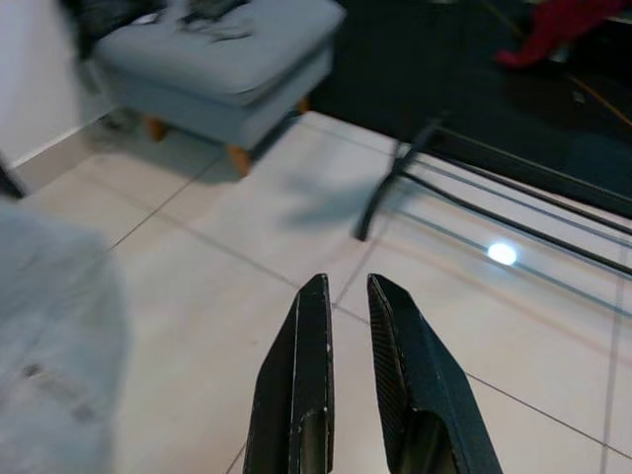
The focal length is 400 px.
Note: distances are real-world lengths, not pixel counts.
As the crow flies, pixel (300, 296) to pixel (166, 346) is 32.4 inches.
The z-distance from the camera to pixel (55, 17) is 37.1 inches.
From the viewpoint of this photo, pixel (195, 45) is 34.8 inches away.
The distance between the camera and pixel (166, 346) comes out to 32.4 inches.
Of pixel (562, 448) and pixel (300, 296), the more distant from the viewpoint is pixel (562, 448).
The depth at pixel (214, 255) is 37.5 inches.
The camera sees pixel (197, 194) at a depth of 42.5 inches.
